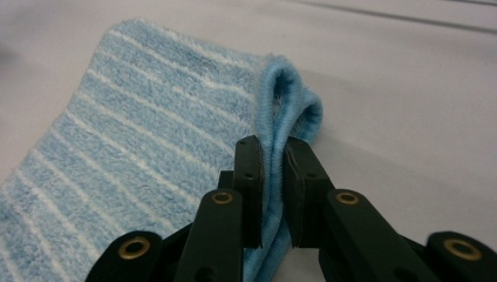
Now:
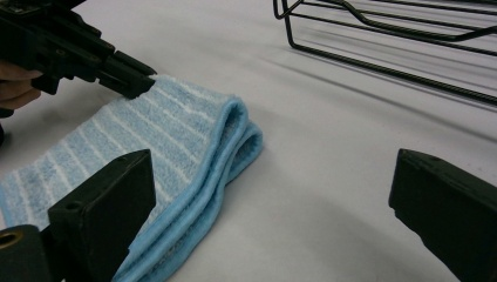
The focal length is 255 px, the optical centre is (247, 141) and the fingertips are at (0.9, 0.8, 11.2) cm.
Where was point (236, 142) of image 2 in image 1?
[290, 127]
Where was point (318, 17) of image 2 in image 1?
out of view
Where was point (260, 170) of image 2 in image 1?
[329, 153]
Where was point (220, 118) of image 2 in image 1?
[265, 93]
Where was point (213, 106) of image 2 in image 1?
[252, 76]
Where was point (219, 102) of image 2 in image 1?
[259, 70]
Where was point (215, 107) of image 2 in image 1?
[254, 78]
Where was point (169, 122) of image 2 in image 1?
[188, 106]
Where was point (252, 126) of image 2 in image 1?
[306, 95]
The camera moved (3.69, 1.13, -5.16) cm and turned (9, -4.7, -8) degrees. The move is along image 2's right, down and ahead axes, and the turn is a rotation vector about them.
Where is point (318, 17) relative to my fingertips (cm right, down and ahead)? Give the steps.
Same point in image 1: out of view, so can't triangulate
Depth ~ 24.6 cm
Right of the camera = (x - centre x) * depth / focal length = (318 - 247) * 24.6 / 255 = 6.8 cm
Down from the camera = (y - centre y) * depth / focal length = (17 - 141) * 24.6 / 255 = -12.0 cm
Offset = (right, down, depth) - fingertips = (6.8, -12.0, 24.6) - (0.9, 0.8, 11.2) = (5.9, -12.8, 13.4) cm
Would the fingertips close on that exact spot? no
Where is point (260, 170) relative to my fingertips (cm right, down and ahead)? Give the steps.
Same point in image 1: (329, 153)
Lens distortion: small
Corrected for the turn = (329, 153) rotated by (-9, 4.7, 8) degrees = (350, 208)
Shift in x = 350 - 260 = 90 px
Pixels from centre = 350 - 247 = 103 px
Depth = (focal length * move right - pixels from centre * move ahead) / shift = (255 * 3.69 - 103 * (-5.16)) / 90 = (940.95 - (-531.48)) / 90 = 1472.43 / 90 = 16.4 cm
Right of the camera = (x - centre x) * depth / focal length = (260 - 247) * 16.4 / 255 = 0.8 cm
Down from the camera = (y - centre y) * depth / focal length = (170 - 141) * 16.4 / 255 = 1.9 cm
Offset = (right, down, depth) - fingertips = (0.8, 1.9, 16.4) - (0.9, 0.8, 11.2) = (-0.1, 1.1, 5.2) cm
Would the fingertips close on that exact spot? no
